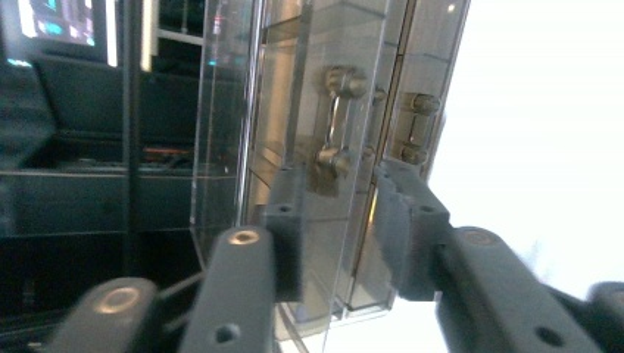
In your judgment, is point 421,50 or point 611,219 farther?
point 421,50

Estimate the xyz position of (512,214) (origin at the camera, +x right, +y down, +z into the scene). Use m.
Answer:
(0.088, 0.016, 0.140)

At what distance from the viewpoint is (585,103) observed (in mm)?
117

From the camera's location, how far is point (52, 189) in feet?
3.393

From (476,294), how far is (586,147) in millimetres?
100

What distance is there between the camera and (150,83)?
1.414 m

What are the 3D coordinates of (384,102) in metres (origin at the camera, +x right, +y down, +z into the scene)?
(0.034, -0.035, 0.151)

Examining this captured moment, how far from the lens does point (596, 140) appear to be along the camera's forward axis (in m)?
0.114

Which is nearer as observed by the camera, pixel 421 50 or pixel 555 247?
pixel 555 247

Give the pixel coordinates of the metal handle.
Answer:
[334,122]

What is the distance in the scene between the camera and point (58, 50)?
131.8 cm

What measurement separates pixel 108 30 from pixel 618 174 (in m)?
1.712

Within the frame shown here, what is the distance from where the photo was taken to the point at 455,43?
161 mm

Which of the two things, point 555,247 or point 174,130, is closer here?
point 555,247

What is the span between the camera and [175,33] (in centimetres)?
139.3

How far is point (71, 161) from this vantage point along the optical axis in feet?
5.020

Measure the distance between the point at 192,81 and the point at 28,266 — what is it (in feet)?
3.064
